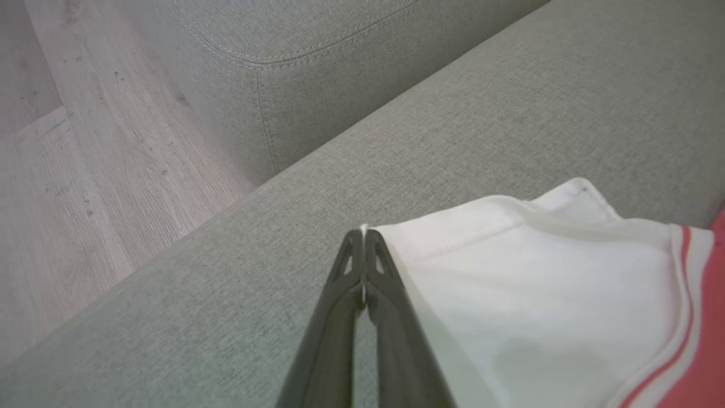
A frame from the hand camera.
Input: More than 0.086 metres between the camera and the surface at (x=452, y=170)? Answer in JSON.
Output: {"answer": true}
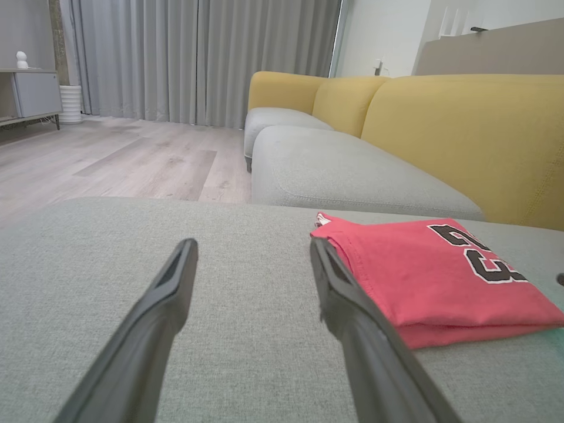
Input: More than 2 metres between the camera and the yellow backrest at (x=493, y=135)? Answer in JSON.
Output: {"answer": false}
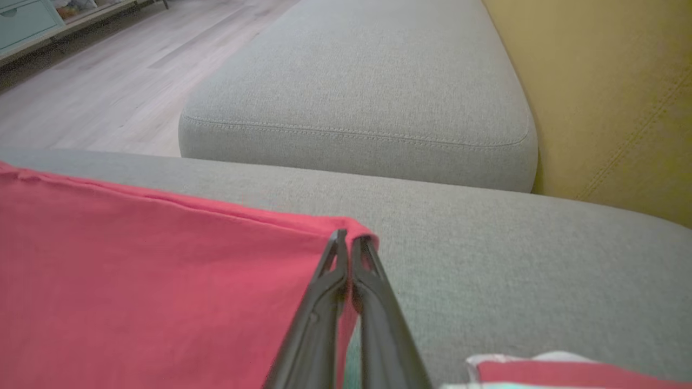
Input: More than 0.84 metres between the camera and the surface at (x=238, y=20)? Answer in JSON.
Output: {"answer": true}
